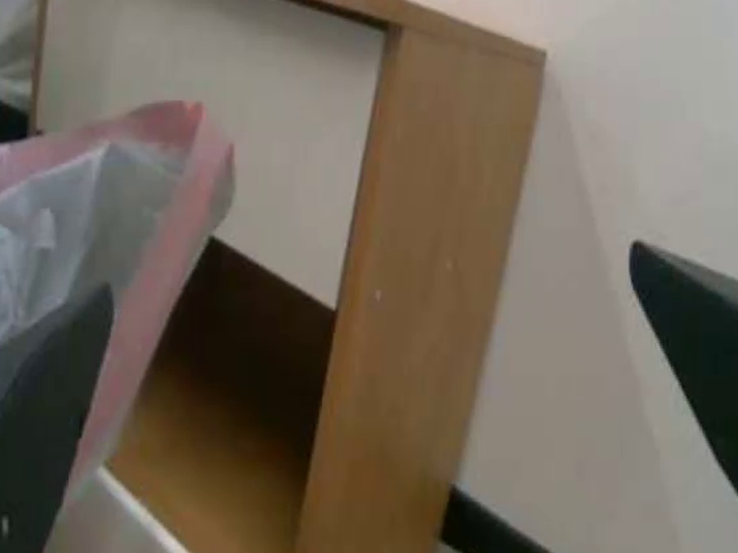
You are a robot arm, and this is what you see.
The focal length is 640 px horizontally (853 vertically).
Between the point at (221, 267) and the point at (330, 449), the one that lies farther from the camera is the point at (221, 267).
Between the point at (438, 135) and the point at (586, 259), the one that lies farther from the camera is the point at (586, 259).
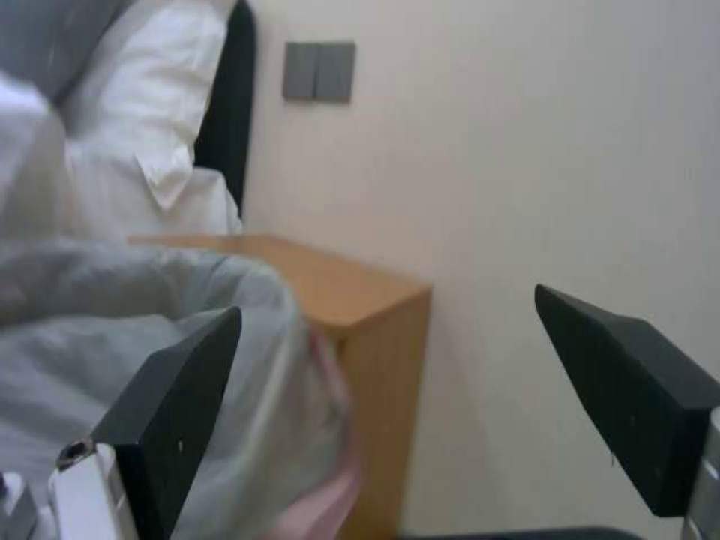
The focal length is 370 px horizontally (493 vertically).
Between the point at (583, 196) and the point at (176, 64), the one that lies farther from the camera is the point at (176, 64).
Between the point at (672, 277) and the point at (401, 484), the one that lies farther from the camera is the point at (401, 484).
